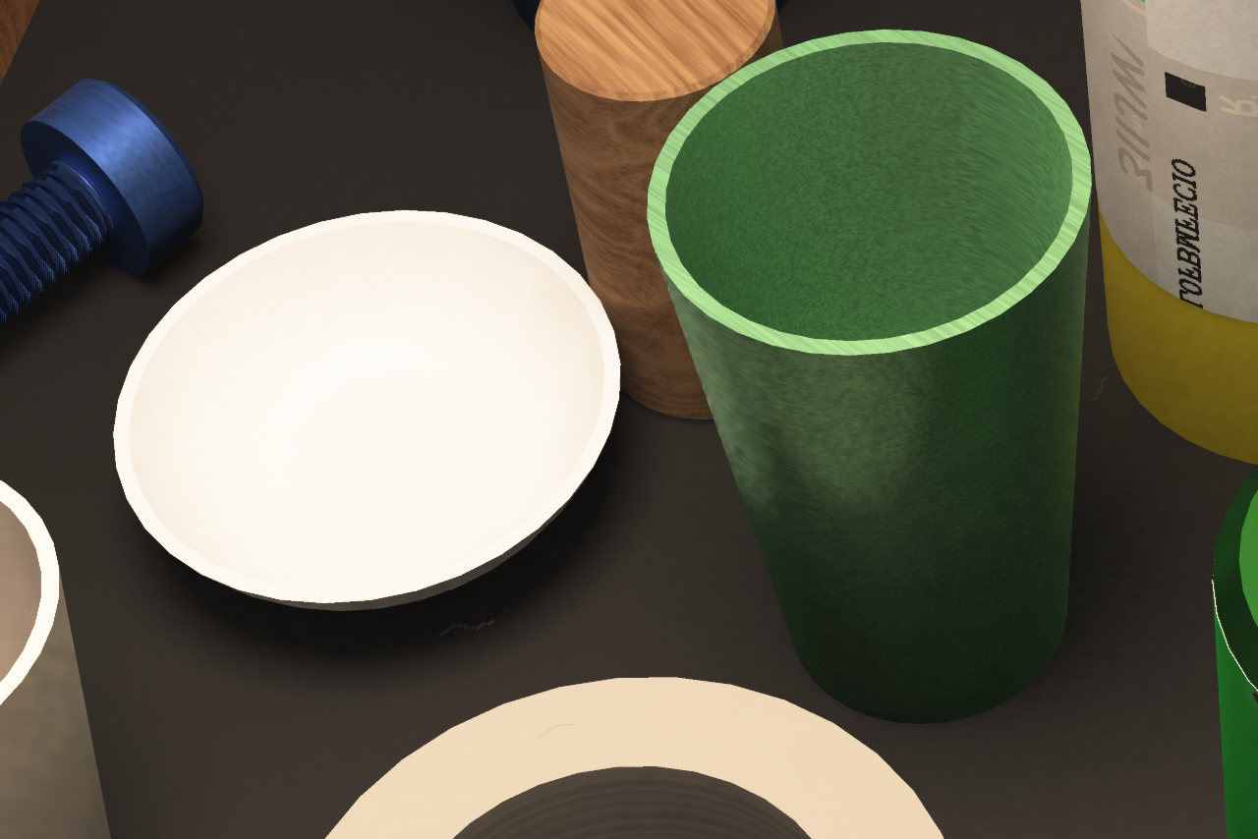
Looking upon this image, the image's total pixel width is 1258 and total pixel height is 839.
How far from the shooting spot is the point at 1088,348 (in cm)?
80.1

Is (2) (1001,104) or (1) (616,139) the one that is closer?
(2) (1001,104)

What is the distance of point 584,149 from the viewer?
2.475 ft

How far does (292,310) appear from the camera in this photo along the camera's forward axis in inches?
32.17

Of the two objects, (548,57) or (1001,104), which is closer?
(1001,104)

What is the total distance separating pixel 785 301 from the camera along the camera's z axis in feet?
2.407

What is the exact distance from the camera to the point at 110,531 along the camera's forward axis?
80.6cm

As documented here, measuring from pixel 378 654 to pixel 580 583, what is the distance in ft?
0.131

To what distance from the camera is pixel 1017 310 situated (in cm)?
66.2

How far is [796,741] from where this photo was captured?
0.691 m

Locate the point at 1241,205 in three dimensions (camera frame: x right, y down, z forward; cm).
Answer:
(10.6, -3.7, 72.4)

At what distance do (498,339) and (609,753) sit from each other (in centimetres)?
13.8

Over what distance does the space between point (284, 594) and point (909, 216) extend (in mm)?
133

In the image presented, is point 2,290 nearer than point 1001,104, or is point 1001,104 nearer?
point 1001,104

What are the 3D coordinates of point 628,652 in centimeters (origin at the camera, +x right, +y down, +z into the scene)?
(0.0, 4.3, 76.9)

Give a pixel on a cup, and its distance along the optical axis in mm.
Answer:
(908,433), 675 mm

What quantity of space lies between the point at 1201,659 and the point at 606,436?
0.116 m

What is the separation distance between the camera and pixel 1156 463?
0.781 meters
